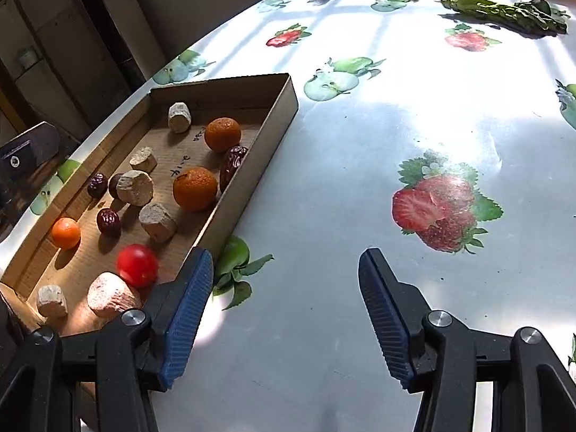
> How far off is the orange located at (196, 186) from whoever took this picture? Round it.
Approx. 24 centimeters
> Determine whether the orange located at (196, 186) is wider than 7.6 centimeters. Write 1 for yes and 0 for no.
0
